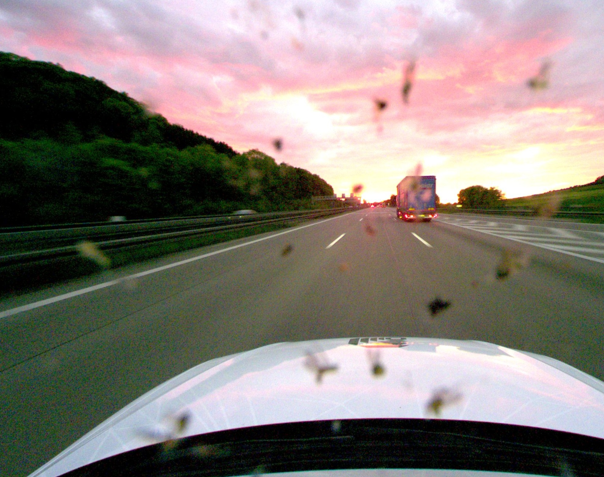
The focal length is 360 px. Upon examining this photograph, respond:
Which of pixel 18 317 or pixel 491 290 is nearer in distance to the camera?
pixel 491 290

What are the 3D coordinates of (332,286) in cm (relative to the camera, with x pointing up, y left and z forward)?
(-88, -64, 683)

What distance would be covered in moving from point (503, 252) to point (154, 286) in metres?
9.22

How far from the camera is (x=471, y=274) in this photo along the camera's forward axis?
7072mm

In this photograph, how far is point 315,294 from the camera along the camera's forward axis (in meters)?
6.17

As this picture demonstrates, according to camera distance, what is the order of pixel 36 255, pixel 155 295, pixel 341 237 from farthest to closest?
pixel 341 237, pixel 36 255, pixel 155 295

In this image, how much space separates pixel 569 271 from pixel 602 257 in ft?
8.52

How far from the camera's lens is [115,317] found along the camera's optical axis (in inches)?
230

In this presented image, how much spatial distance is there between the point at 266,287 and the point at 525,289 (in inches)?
184

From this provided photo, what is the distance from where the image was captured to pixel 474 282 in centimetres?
646

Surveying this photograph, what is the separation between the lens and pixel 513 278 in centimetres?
653

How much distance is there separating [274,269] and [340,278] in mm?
2051

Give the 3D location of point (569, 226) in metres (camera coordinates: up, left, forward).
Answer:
(0.58, -15.93, 18.53)

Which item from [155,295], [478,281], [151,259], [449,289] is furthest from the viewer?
[151,259]

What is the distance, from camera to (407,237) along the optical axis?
1615cm

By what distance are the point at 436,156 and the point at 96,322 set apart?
27.0 meters

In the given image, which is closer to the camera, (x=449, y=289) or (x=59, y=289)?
(x=449, y=289)

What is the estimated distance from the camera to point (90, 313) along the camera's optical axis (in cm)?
613

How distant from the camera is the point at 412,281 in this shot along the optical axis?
6.78m

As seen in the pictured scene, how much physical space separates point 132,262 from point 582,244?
573 inches

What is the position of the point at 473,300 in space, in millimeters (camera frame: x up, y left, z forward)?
(-963, -2692, 5235)

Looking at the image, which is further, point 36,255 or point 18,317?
point 36,255

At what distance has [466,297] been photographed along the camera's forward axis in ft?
17.5
